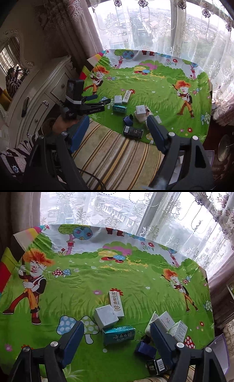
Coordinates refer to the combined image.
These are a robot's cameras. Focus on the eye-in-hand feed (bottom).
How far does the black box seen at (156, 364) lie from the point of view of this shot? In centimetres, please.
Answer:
17.7
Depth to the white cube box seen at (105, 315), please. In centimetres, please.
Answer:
23.2
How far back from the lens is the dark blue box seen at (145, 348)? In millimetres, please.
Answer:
213
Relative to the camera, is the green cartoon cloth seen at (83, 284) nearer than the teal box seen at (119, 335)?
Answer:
Nope.
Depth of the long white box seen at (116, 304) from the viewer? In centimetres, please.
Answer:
28.2
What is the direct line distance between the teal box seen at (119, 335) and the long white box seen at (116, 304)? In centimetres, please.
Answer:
9.1
